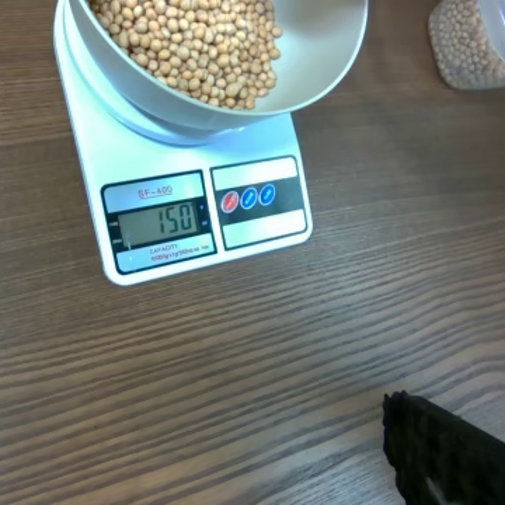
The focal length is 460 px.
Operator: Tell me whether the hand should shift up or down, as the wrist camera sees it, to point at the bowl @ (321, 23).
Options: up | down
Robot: up
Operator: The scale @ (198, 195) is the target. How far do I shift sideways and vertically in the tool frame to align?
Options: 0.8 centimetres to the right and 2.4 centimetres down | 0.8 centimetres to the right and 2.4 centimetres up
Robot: 0.8 centimetres to the right and 2.4 centimetres down
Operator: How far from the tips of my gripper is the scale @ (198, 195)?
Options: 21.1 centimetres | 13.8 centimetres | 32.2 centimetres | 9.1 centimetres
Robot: 21.1 centimetres
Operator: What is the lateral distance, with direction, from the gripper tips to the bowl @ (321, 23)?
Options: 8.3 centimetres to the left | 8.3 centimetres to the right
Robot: 8.3 centimetres to the right
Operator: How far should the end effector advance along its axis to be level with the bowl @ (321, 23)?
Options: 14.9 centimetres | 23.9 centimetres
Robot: 23.9 centimetres
